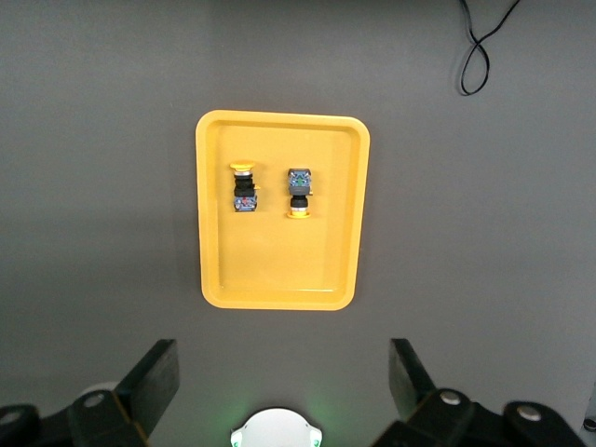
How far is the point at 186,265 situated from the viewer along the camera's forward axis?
64.1 cm

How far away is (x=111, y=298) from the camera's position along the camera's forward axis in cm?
65.6

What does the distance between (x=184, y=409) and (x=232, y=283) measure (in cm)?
30.9

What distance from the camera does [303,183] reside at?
57.1cm

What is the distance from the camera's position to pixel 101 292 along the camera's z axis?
0.652m

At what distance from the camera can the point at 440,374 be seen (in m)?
0.734

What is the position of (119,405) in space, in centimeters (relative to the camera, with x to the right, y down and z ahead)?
(-5.4, 5.4, 10.6)

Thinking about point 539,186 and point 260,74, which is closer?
point 260,74

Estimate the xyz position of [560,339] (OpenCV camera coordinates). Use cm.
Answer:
(52.2, 23.1, 71.8)

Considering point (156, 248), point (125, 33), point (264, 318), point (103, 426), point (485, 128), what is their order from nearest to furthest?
point (103, 426) < point (125, 33) < point (485, 128) < point (156, 248) < point (264, 318)

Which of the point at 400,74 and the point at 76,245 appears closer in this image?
the point at 400,74

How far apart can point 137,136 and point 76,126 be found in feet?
0.309

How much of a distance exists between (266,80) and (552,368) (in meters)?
0.797

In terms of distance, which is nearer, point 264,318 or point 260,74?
point 260,74

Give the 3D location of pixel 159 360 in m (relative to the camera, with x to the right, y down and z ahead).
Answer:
(-0.052, 0.050, 0.132)

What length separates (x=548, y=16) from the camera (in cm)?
53.9

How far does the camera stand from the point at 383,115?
1.888 feet

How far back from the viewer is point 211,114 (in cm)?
53.5

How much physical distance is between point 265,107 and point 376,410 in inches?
25.33

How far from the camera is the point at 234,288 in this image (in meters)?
0.656

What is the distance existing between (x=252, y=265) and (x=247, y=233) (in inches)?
2.45

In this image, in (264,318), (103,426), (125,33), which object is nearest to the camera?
(103,426)

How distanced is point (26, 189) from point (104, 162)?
142mm
